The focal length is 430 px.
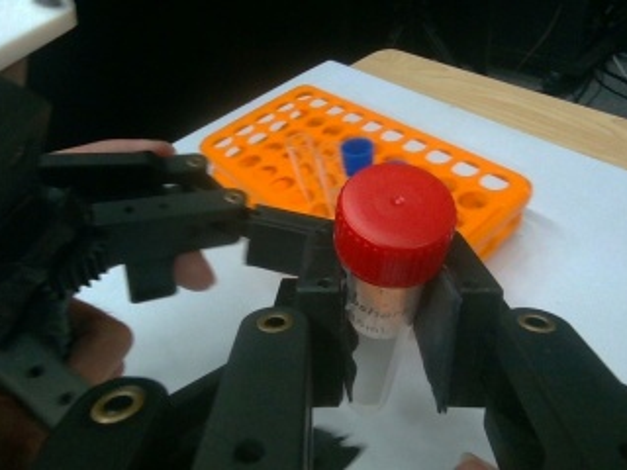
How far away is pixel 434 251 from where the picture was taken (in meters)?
0.074

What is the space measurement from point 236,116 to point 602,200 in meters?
0.371

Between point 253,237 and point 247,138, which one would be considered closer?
point 253,237

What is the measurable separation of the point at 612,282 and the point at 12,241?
297mm

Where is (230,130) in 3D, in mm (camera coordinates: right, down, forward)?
(-72, -91, 374)

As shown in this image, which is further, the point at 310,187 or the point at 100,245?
the point at 310,187

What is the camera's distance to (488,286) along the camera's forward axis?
0.072m

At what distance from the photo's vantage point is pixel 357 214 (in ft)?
0.249

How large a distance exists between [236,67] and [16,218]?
3.289 feet

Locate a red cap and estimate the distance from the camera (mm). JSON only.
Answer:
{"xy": [394, 224], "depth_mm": 74}

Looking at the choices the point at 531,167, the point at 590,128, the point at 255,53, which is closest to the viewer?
the point at 531,167

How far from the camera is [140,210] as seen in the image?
5.36 inches

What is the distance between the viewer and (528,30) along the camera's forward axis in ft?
4.257

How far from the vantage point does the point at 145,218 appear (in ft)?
0.437

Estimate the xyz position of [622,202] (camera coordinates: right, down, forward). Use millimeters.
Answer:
(221, -23, 290)

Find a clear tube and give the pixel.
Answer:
(385, 302)

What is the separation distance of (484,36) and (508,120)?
1.161 metres

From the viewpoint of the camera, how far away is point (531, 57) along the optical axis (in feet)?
4.434

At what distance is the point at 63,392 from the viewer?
0.101m
